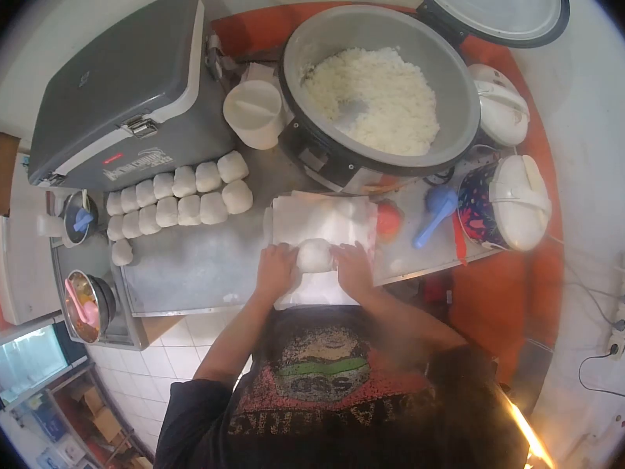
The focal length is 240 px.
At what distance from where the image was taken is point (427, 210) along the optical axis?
0.652m

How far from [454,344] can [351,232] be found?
1.244 ft

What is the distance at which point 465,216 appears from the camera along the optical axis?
0.584 m

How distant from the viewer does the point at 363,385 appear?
9.29 inches

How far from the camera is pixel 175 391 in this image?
29.5cm

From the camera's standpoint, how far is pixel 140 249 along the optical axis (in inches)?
24.16

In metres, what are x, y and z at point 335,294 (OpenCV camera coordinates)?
(0.061, 0.157, 0.616)

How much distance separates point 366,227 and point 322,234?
0.381 ft

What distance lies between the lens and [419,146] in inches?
18.26

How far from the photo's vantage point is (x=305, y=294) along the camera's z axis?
62.6 cm

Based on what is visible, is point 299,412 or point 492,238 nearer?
point 299,412

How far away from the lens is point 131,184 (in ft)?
1.839

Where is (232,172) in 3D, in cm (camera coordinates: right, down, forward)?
(-21.1, -16.2, 58.9)

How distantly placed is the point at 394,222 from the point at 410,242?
9.6 cm

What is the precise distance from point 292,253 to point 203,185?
0.303 m

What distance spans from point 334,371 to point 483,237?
0.553m

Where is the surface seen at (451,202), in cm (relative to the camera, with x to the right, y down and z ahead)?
(39.3, -9.0, 59.2)

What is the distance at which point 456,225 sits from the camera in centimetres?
63.9

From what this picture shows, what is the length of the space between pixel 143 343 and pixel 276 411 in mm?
753
